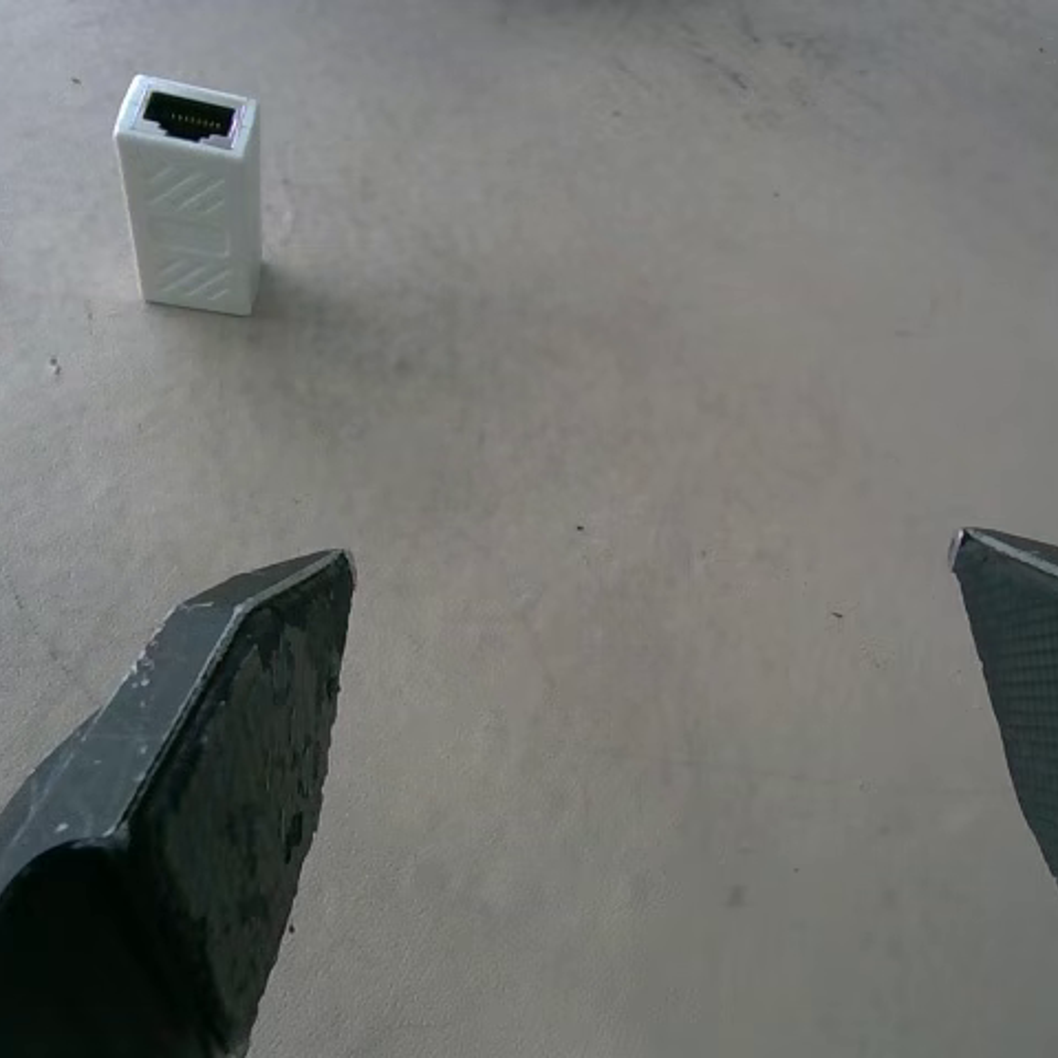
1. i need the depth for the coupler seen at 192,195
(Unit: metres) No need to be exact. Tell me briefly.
The coupler seen at 192,195 lies at roughly 0.15 metres from the camera.
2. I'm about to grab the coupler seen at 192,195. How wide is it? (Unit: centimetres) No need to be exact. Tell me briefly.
The coupler seen at 192,195 is approximately 2 centimetres in width.
